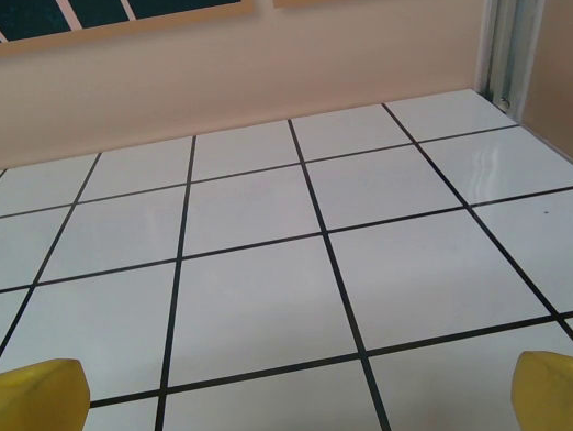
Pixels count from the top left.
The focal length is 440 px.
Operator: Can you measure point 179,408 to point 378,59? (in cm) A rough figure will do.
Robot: 40 centimetres
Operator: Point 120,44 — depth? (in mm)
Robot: 434 millimetres
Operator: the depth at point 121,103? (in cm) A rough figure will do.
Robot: 46 centimetres
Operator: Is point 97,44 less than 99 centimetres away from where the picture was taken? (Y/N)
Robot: Y
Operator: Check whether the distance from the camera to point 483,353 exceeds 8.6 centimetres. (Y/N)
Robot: Y
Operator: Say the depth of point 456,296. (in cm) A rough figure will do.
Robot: 24 centimetres
